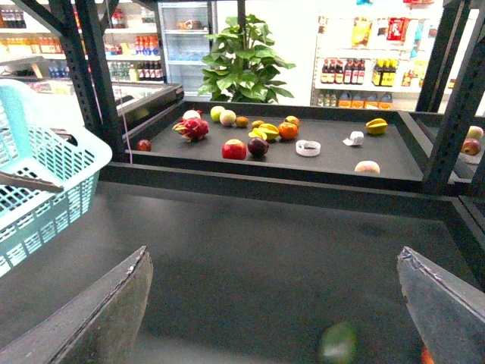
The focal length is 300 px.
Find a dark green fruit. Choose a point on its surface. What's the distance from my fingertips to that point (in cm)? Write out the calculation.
Where the fingertips would meet: at (266, 253), depth ≈ 10.0 cm
Dark green fruit: at (339, 342), depth ≈ 48.0 cm
Forward = object depth - fingertip depth = 48.0 - 10.0 = 38.0 cm
Right of the fingertips ≈ 14.7 cm
Down from the fingertips ≈ 22.9 cm
Total distance = √(forward² + right² + down²) = √(38.0² + 14.7² + 22.9²) = 46.7 cm
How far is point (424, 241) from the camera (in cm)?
75.3
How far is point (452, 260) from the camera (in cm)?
69.7
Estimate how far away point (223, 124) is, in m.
1.48
